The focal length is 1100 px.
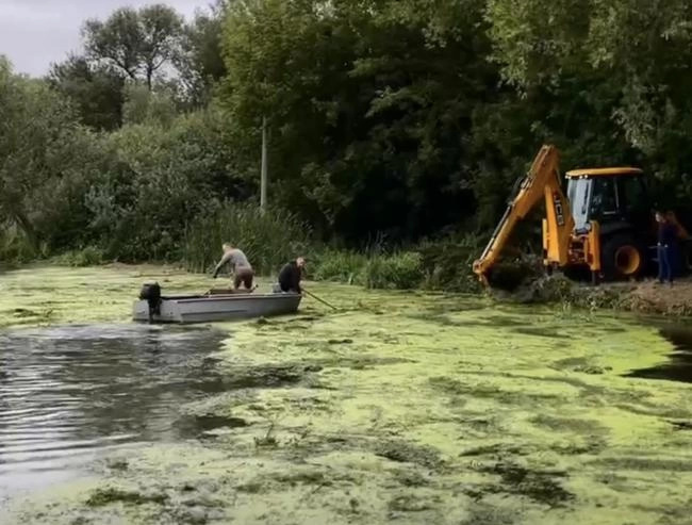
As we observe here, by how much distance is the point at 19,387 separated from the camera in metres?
11.7

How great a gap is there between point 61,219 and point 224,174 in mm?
5814

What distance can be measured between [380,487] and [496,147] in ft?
71.3

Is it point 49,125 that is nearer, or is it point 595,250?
point 595,250

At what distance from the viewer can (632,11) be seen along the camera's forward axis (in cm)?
1548

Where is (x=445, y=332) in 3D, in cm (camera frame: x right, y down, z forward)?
(148, 104, 1639)

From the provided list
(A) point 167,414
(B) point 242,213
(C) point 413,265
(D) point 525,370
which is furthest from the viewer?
(B) point 242,213

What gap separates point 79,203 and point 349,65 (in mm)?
11586

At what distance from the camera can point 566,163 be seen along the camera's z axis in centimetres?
2511

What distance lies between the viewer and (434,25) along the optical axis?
77.0ft

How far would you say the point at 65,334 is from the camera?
53.1 feet

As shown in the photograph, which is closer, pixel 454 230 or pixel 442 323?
pixel 442 323

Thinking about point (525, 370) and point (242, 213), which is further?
point (242, 213)

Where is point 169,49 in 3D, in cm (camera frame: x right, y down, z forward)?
(-1068, -1290, 6681)

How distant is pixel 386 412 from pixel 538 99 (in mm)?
18366

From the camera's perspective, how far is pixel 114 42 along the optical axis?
219 feet

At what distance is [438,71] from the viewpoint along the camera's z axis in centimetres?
3031

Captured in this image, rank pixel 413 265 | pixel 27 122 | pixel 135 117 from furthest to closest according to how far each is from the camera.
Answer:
pixel 135 117 > pixel 27 122 > pixel 413 265

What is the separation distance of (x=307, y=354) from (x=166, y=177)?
2343 centimetres

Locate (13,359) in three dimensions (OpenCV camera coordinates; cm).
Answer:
(-414, 120, 1370)

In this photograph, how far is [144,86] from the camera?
183 ft

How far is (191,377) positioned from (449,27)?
14.3 m

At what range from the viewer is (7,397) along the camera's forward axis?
11047 mm
